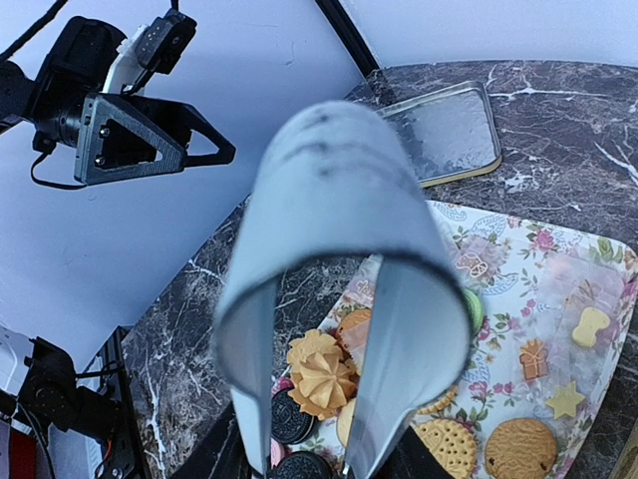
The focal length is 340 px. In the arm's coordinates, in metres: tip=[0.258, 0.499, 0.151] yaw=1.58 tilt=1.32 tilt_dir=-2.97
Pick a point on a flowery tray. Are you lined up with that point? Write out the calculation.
Flowery tray: pixel (534, 274)
Spot straight below the gripper: (427, 462)
Error right in the picture ≈ 0.106 m
Error up in the picture ≈ 0.103 m
Picture right, in the arm's axes = (cos(yaw), sin(yaw)) = (cos(1.58), sin(1.58)) = (-0.009, 1.000)
Picture up, in the arm's axes = (-sin(yaw), cos(yaw)) = (-1.000, -0.009)
Move = error right * picture right + error up * picture up = 0.106 * (-0.009, 1.000) + 0.103 * (-1.000, -0.009) = (-0.104, 0.105) m
New position = tip + move = (0.258, 0.499) + (-0.104, 0.105) = (0.154, 0.604) m
Length of the move = sqrt((-0.104)^2 + 0.105^2) = 0.148 m
Lined up (within 0.02 m)? 0.148 >= 0.02, so no
